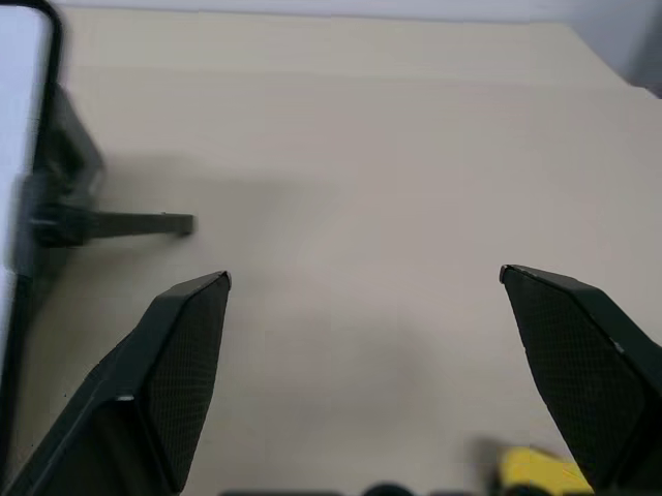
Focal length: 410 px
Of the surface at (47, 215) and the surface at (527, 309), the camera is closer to the surface at (527, 309).
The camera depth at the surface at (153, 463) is 6.3 cm.
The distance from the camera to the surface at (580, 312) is 7.2 cm.
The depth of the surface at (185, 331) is 7.2 cm.
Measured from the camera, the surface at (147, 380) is 6.0 cm away.
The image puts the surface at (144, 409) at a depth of 6.0 cm.
